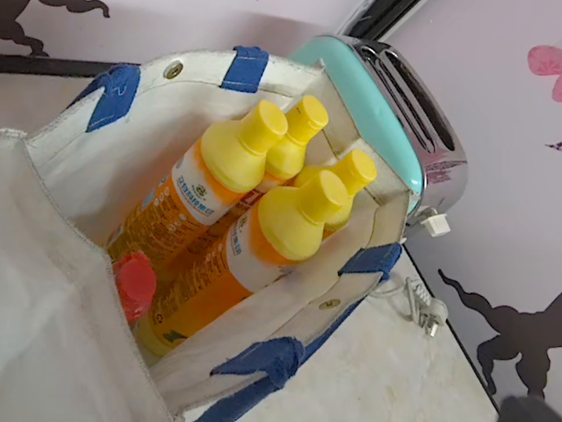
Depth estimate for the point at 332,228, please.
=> From the lens, the point at 332,228 is about 0.45 meters away.
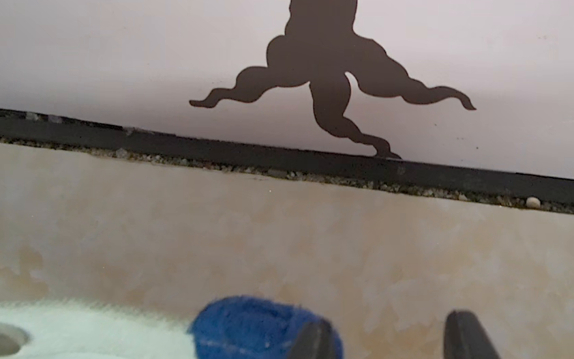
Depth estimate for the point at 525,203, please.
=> From the lens, the point at 525,203 is about 0.37 meters away.
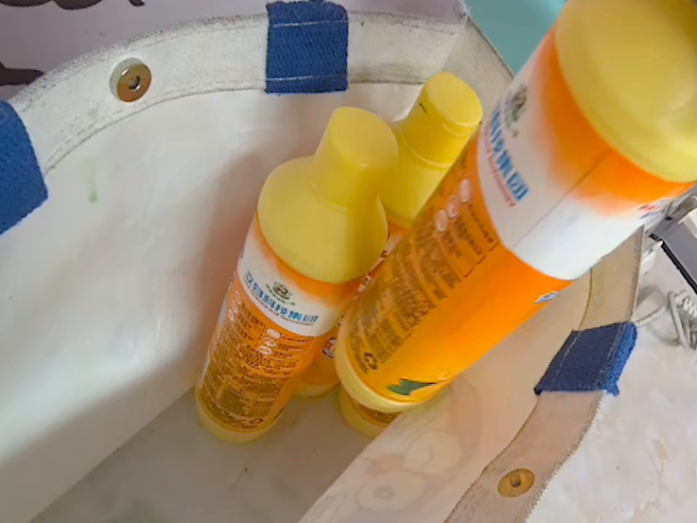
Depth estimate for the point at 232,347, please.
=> From the lens, the point at 232,347 is about 0.34 meters away.
